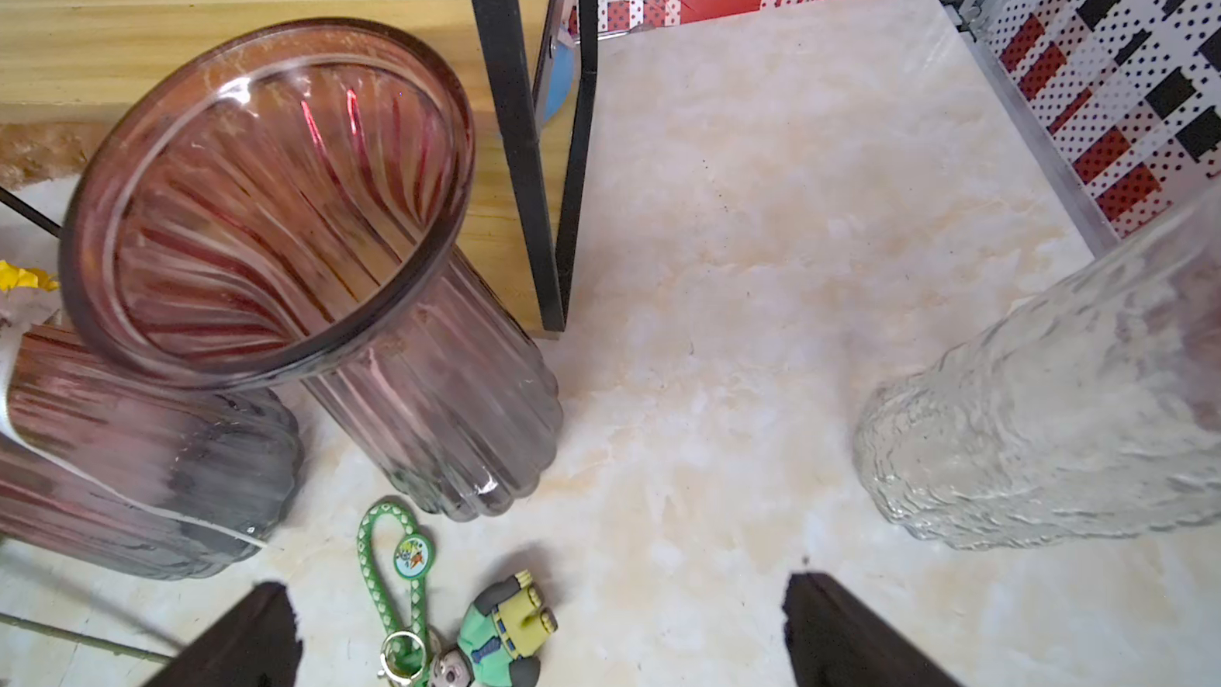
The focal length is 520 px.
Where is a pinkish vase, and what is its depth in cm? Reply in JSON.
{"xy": [261, 257], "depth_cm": 15.6}
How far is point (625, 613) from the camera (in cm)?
26.4
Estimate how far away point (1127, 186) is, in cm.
35.3
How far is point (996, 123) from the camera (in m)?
0.356
